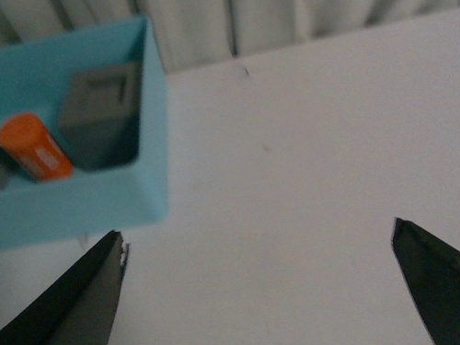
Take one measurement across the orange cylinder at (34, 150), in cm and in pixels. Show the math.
Physical size ≈ 4.2 cm
Edge pixels: (21, 164), (51, 135)
Apparent size = sqrt((51 - 21)^2 + (164 - 135)^2) = 42 px
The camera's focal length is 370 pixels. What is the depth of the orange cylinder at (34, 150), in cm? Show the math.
Depth = focal length * physical size / apparent size = 370 * 4.2 / 42 = 37.0 cm
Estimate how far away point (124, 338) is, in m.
0.307
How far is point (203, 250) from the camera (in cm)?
34.5
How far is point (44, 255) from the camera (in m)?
0.370
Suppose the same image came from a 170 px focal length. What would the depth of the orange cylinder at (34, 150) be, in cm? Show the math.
Depth = focal length * physical size / apparent size = 170 * 4.2 / 42 = 17.0 cm
